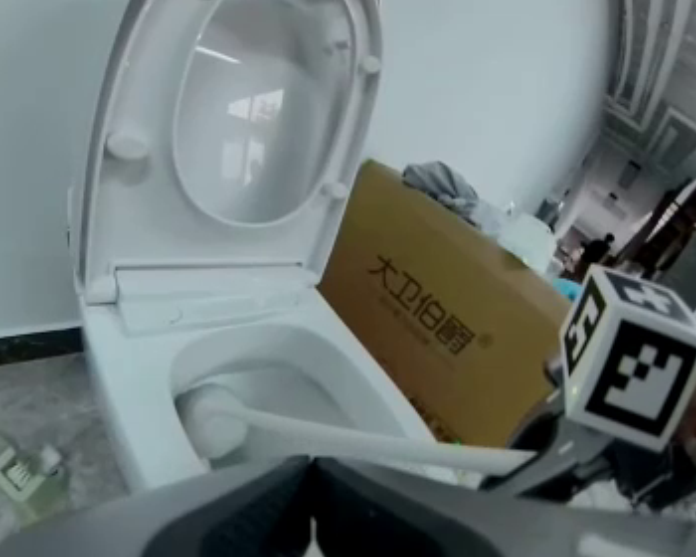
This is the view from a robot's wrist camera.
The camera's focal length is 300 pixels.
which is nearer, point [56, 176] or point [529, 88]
point [56, 176]

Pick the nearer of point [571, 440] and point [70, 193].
point [571, 440]

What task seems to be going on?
Cleaning a toilet

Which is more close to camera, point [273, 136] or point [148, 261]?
point [148, 261]

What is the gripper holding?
A white long-handled brush

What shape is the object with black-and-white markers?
It is shaped like a cube.

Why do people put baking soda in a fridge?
To absorb odors

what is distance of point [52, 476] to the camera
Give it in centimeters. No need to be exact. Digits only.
33

